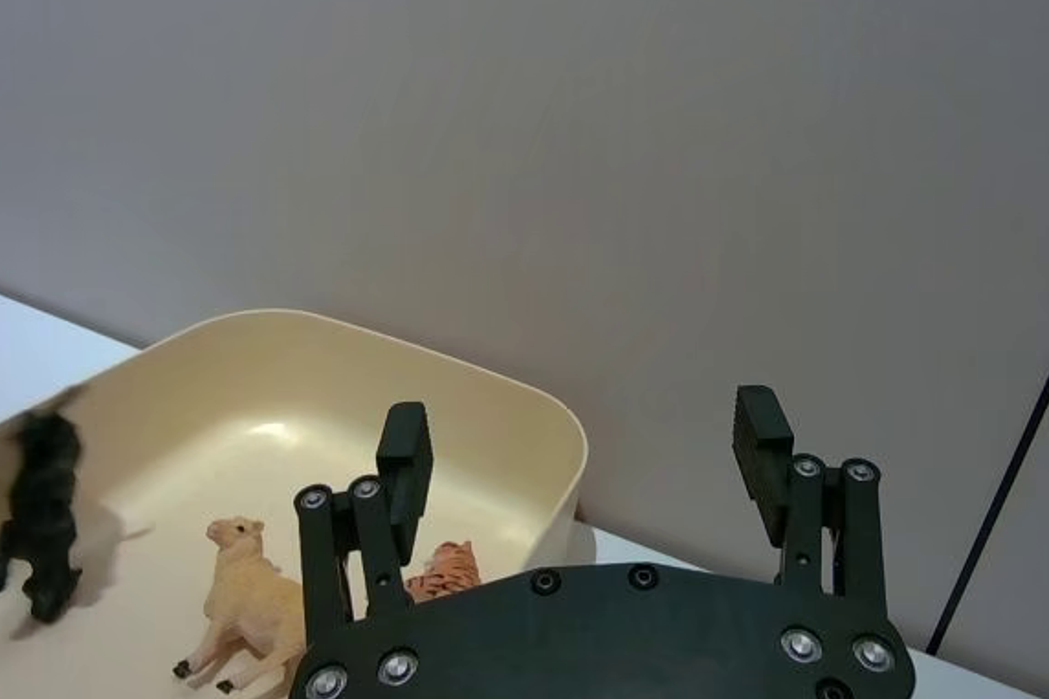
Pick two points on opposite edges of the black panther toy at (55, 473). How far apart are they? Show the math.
Physical span ≈ 9.3 cm
Endpoints: (26, 594), (77, 386)
Apparent span = sqrt((77 - 26)^2 + (594 - 386)^2) = 214 px
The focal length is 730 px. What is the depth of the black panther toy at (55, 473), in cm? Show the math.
Depth = focal length * physical span / apparent span = 730 * 9.3 / 214 = 31.7 cm
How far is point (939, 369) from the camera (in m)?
0.288
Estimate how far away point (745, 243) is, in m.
0.301
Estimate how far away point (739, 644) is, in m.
0.104
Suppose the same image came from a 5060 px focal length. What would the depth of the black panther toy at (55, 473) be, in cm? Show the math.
Depth = focal length * physical span / apparent span = 5060 * 9.3 / 214 = 219.9 cm
